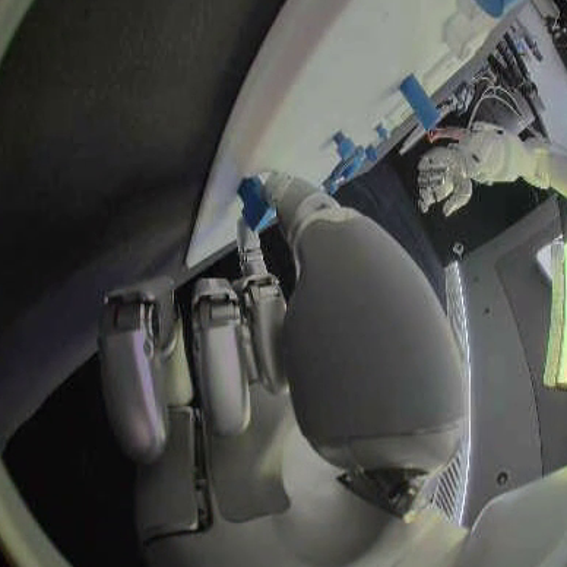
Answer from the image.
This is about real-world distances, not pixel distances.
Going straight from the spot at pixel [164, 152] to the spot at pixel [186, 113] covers 0.017 meters.
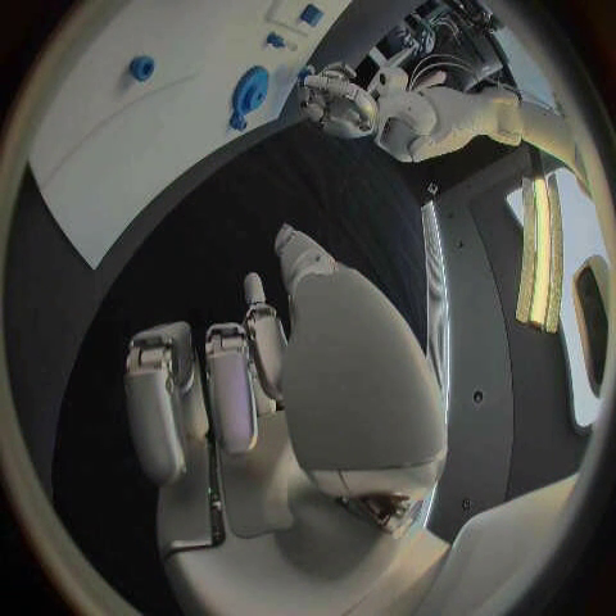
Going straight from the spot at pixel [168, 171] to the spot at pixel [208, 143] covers 0.066 meters.
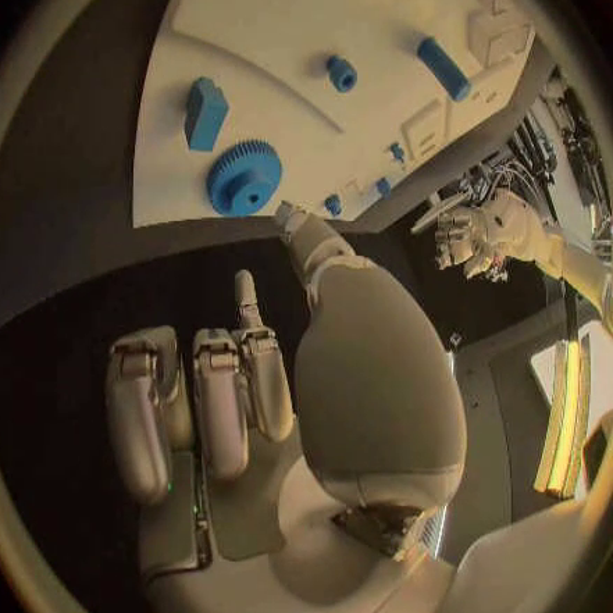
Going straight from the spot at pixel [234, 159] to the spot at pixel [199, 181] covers 0.031 meters.
